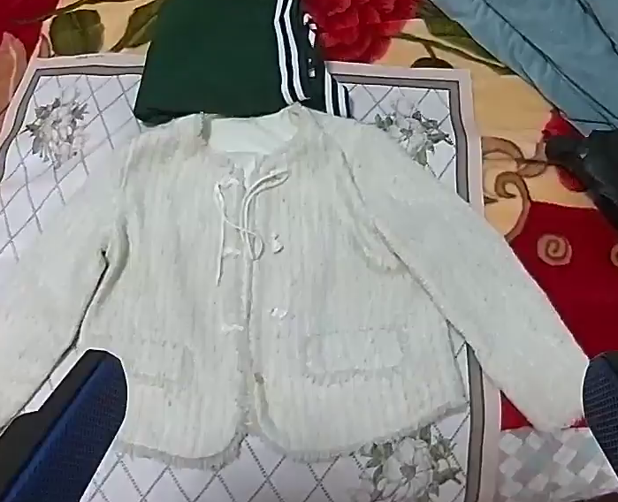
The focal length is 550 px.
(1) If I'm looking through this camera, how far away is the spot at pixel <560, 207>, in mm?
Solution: The camera is 962 mm from the spot at pixel <560, 207>.
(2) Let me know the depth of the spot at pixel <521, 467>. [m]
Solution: It's about 0.762 m away.
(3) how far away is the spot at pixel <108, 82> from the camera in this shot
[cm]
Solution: It's about 108.5 cm away.
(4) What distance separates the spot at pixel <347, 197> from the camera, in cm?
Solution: That's 93.7 cm.
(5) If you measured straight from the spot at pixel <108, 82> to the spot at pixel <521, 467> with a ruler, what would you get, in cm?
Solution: approx 108.8 cm
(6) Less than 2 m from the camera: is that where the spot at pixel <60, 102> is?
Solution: Yes
